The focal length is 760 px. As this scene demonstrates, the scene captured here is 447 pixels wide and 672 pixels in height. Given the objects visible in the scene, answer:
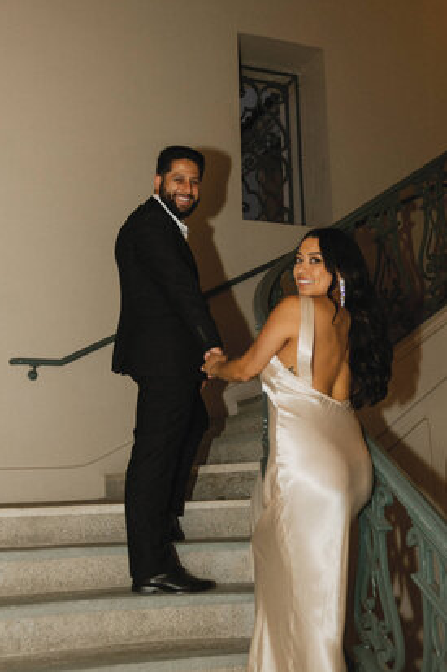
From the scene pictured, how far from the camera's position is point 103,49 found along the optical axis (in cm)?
505

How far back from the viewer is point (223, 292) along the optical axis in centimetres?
521

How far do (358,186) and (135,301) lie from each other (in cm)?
314

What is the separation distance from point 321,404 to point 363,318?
0.36 m

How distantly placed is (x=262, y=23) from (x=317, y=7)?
0.56 metres

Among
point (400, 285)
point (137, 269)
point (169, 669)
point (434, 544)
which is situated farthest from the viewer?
point (400, 285)

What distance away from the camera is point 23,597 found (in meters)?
2.96

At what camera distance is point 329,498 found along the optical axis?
239 cm

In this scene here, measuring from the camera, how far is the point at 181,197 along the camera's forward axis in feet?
10.7

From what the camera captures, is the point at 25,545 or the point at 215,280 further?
the point at 215,280

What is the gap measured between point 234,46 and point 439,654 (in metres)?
4.48

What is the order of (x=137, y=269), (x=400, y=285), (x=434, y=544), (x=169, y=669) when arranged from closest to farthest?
(x=434, y=544)
(x=169, y=669)
(x=137, y=269)
(x=400, y=285)

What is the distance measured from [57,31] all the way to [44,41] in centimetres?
12

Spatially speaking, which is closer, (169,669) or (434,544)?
(434,544)

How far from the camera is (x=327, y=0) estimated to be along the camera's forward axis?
5.89 metres

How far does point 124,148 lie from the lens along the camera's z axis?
4.99 metres

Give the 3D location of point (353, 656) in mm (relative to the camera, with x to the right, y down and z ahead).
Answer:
(430, 1053, 2559)

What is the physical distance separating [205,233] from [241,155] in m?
0.83

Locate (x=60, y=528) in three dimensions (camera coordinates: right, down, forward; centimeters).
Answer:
(-71, 83, 340)

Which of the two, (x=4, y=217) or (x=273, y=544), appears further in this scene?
(x=4, y=217)

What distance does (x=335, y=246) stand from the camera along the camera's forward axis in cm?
265

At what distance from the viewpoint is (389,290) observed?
4.66 m

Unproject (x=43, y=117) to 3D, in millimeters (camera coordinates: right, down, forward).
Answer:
(-1148, -1387, 4816)
